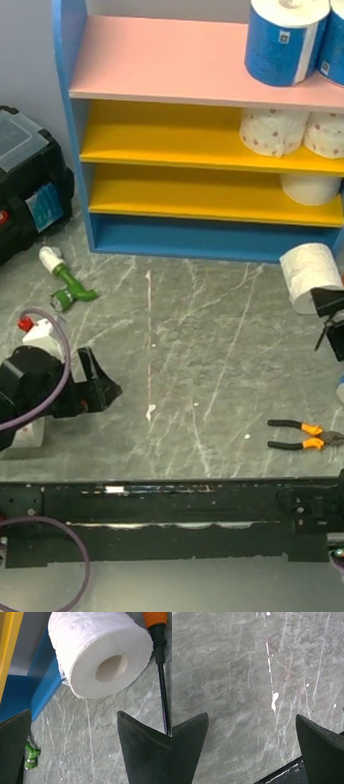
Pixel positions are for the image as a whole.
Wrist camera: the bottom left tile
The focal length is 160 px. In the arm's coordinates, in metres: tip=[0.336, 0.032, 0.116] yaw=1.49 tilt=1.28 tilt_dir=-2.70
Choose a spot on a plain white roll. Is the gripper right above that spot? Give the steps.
Plain white roll: pixel (101, 652)
Spot straight below the gripper: (148, 712)
Error right in the picture ≈ 0.008 m (measured parallel to the ground, though from here the point appears left of the landing spot)
Error up in the picture ≈ 0.060 m
Picture right, in the arm's axes = (cos(yaw), sin(yaw)) = (cos(1.49), sin(1.49)) = (0.081, 0.997)
Picture up, in the arm's axes = (-sin(yaw), cos(yaw)) = (-0.997, 0.081)
Move = error right · picture right + error up · picture up = 0.008 · (0.081, 0.997) + 0.060 · (-0.997, 0.081) = (-0.059, 0.013) m
Target = tip + move = (0.336, 0.032) + (-0.059, 0.013) = (0.277, 0.045) m
Distance to move = √((-0.059)² + 0.013²) = 0.060 m
Lined up (within 0.02 m)? 0.060 ≥ 0.02, so no
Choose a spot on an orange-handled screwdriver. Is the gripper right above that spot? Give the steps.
Orange-handled screwdriver: pixel (159, 649)
Spot straight below the gripper: (148, 712)
Error right in the picture ≈ 0.028 m
Error up in the picture ≈ 0.070 m
Picture right, in the arm's axes = (cos(yaw), sin(yaw)) = (cos(1.49), sin(1.49)) = (0.081, 0.997)
Picture up, in the arm's axes = (-sin(yaw), cos(yaw)) = (-0.997, 0.081)
Move = error right · picture right + error up · picture up = 0.028 · (0.081, 0.997) + 0.070 · (-0.997, 0.081) = (-0.068, 0.034) m
Target = tip + move = (0.336, 0.032) + (-0.068, 0.034) = (0.268, 0.066) m
Distance to move = √((-0.068)² + 0.034²) = 0.076 m
Lined up (within 0.02 m)? 0.076 ≥ 0.02, so no
